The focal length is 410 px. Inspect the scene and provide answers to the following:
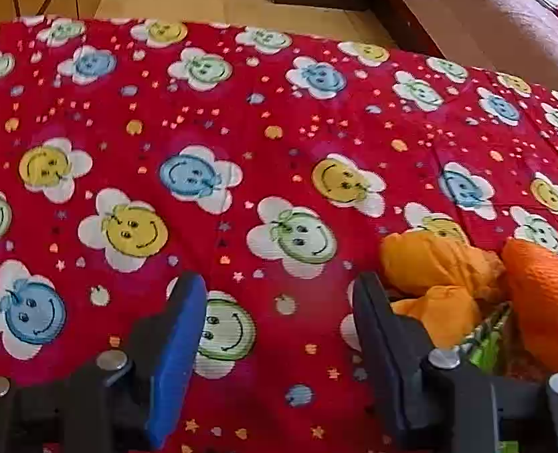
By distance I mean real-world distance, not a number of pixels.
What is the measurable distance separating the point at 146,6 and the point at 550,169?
4.758ft

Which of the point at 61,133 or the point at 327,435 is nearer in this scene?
the point at 327,435

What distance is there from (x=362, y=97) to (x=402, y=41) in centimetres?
128.4

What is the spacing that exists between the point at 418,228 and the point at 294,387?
9.8 cm

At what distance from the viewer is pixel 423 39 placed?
117.8 centimetres

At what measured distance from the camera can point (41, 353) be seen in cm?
13.1

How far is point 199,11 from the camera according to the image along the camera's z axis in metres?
1.305

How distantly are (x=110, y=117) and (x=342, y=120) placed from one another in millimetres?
131

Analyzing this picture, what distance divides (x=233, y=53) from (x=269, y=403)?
20.9 centimetres

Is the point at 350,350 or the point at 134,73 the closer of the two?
the point at 350,350

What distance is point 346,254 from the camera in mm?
178

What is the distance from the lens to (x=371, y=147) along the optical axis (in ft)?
0.722

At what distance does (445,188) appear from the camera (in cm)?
21.3

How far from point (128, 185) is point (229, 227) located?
5.1cm

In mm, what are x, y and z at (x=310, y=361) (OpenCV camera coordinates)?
(11, 51, 148)

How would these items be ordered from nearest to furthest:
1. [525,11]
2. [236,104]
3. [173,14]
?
[236,104] < [525,11] < [173,14]

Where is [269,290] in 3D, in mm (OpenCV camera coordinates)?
(-4, 26, 163)

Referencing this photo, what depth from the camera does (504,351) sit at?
0.131 metres

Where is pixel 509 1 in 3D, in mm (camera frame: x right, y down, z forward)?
(601, -565, 823)

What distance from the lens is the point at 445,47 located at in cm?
107.3

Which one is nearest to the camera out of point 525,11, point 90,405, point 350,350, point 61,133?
point 90,405

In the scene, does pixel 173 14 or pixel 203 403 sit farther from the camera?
pixel 173 14

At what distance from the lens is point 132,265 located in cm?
15.8
